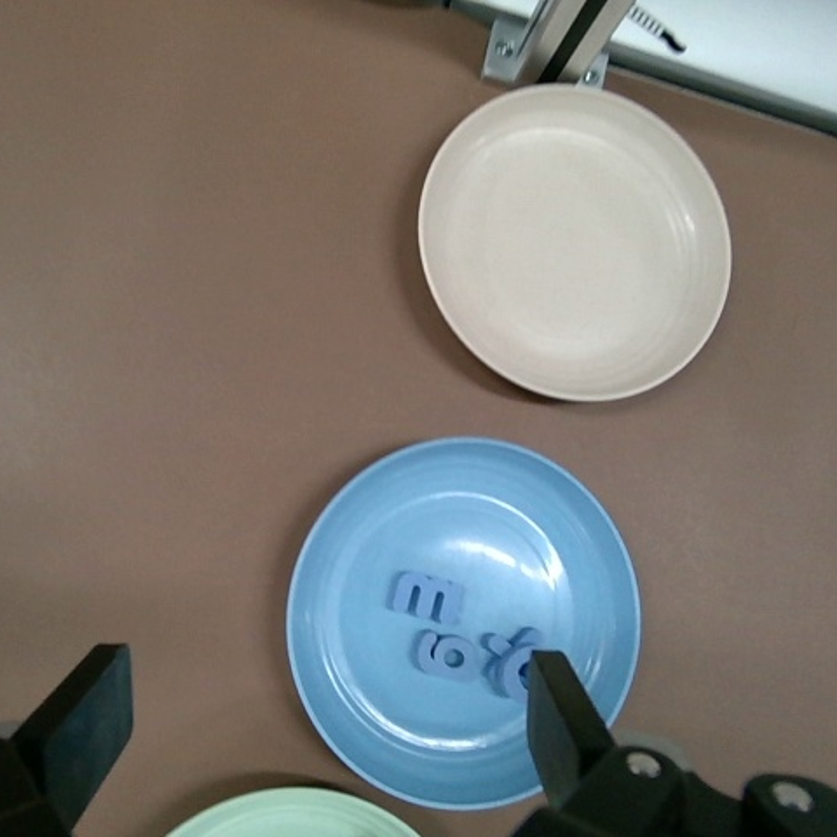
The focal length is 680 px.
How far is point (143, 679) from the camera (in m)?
0.364
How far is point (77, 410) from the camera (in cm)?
37.6
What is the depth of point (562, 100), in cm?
42.1
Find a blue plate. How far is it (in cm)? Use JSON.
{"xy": [462, 557], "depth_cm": 39.0}
